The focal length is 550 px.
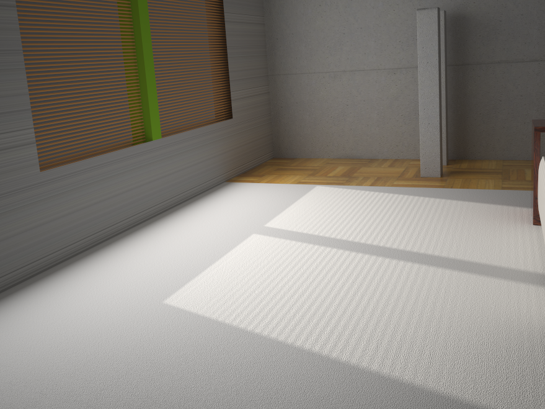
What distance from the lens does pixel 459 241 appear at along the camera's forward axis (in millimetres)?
3750

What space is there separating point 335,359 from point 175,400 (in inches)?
27.5

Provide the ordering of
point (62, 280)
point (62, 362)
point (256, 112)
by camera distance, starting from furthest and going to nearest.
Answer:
point (256, 112) → point (62, 280) → point (62, 362)

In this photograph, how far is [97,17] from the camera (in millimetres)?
4164

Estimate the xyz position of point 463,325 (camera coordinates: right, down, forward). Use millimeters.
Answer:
(909, 572, 2656)

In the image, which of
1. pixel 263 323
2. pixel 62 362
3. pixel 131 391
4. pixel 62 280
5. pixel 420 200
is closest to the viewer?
pixel 131 391

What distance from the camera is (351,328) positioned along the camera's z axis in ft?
8.90

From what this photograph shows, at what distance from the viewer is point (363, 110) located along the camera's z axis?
662cm

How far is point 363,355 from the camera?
2.47m

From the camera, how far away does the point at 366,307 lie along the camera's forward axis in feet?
9.56

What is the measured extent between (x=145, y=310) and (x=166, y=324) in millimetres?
239

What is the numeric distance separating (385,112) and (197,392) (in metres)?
4.90

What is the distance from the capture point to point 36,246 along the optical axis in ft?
12.2

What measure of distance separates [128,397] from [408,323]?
1322 mm

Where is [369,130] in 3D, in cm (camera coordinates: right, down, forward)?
(119, -91, 666)

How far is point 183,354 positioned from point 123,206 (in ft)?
7.07

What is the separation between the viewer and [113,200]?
438 centimetres

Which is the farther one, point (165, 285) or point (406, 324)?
point (165, 285)

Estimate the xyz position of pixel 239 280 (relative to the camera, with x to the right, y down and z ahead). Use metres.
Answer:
(-0.20, 0.46, 3.38)

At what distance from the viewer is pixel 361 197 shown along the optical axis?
198 inches

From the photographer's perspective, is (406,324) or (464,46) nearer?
(406,324)

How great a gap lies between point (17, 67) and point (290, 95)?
3.99 m

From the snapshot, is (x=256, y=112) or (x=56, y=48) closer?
(x=56, y=48)
